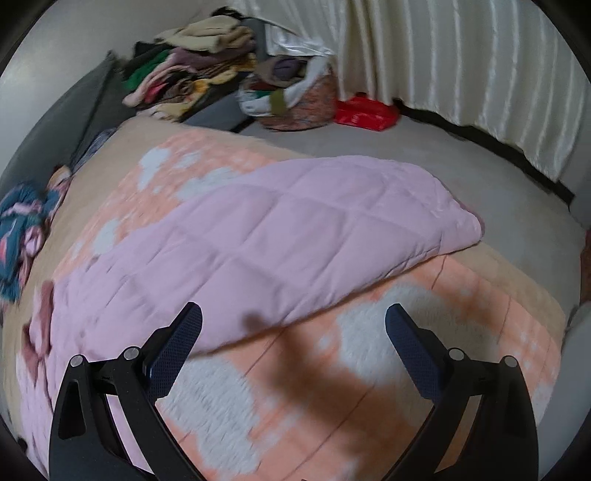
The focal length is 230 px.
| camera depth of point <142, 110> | 44 inches |
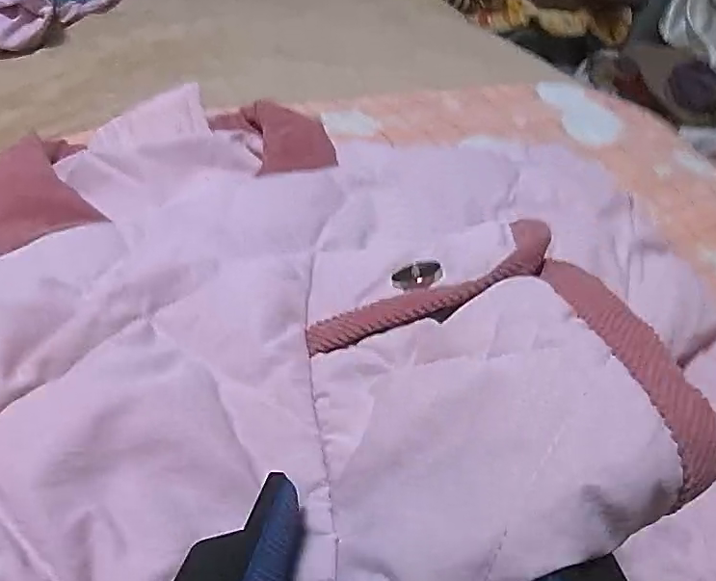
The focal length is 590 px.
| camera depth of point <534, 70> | 30 inches |
